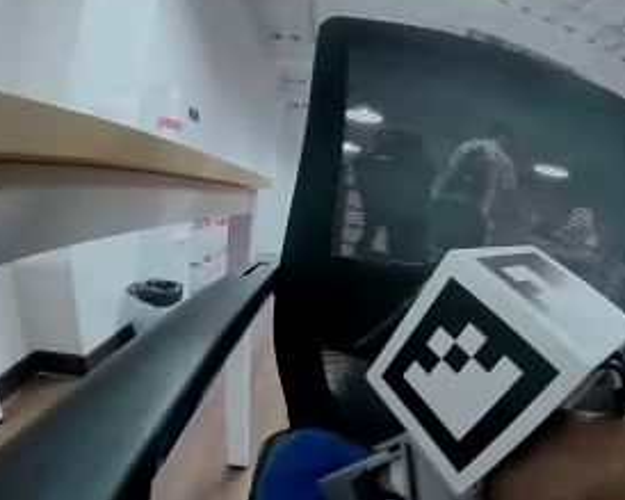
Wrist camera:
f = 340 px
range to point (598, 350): 8.4 cm
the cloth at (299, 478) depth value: 20.3 cm
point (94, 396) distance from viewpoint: 10.0 cm
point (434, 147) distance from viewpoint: 39.3 cm
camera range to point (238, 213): 63.2 cm
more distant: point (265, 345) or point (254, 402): point (265, 345)
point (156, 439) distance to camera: 8.9 cm
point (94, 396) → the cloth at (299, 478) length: 16.4 cm
